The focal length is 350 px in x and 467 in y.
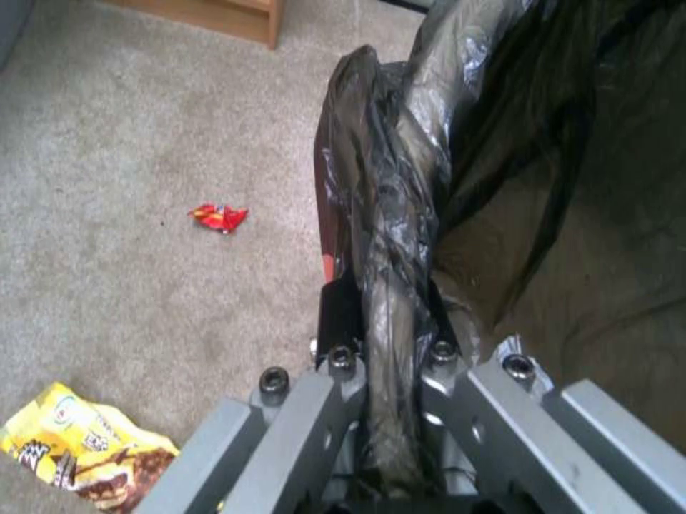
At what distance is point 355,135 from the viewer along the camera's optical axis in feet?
0.437

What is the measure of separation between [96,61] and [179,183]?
0.919 feet

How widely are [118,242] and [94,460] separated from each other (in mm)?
218

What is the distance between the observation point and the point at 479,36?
5.13 inches

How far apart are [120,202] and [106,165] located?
2.53 inches

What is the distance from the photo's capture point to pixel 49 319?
15.92 inches

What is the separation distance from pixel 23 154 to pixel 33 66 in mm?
165

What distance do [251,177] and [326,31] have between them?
0.429 metres

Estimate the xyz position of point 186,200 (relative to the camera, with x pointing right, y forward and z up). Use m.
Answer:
(-0.232, 0.524, 0.067)

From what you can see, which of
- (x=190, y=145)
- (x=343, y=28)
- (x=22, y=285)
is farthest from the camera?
(x=343, y=28)

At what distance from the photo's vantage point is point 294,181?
1.931ft

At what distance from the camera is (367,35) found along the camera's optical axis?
873 millimetres

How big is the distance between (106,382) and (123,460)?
77 millimetres

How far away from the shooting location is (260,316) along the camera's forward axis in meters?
0.462

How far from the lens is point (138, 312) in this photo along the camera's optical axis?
16.96 inches

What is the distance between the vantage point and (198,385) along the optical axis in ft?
1.330

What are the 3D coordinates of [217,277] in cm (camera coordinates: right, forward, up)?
(-16.7, 47.6, -1.8)

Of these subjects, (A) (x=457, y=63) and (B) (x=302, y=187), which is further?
(B) (x=302, y=187)

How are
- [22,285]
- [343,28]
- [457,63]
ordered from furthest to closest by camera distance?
[343,28], [22,285], [457,63]

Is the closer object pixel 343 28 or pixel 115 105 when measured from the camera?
pixel 115 105

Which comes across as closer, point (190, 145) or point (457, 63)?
point (457, 63)

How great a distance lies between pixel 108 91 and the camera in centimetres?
59.9

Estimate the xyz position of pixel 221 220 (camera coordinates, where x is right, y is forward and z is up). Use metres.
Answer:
(-0.173, 0.508, 0.043)
